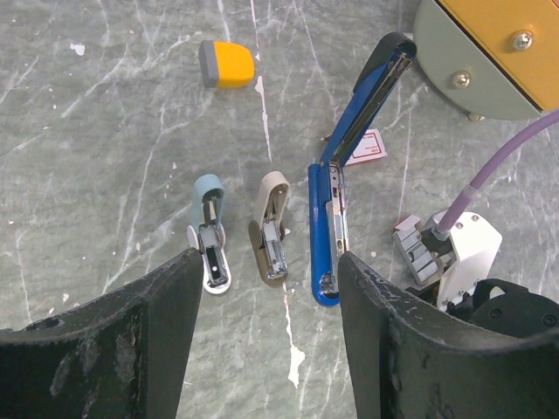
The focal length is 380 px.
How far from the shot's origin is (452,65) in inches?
18.89

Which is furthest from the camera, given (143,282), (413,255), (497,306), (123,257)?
(413,255)

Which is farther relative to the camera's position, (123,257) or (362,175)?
(362,175)

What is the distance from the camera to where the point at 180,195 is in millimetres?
355

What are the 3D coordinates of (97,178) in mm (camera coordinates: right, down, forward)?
(-158, -27, 328)

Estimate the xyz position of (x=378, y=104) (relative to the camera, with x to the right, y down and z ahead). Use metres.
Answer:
(0.092, -0.098, 0.349)

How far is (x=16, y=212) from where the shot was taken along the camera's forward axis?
29.7cm

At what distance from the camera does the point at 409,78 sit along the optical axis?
1.724 ft

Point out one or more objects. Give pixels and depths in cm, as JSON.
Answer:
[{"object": "counter", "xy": [46, 131], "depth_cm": 31.9}, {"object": "blue stapler", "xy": [326, 231], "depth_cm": 39.6}]

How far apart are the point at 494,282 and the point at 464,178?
254mm

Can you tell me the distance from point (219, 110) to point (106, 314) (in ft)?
1.098

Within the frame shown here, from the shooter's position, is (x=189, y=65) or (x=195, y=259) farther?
(x=189, y=65)

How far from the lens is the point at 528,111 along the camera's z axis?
1.573 ft

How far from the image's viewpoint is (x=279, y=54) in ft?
1.443

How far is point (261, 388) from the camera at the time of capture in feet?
1.135

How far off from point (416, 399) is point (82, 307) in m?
0.074

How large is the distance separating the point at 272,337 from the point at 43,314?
0.635ft

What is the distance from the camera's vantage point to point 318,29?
474mm
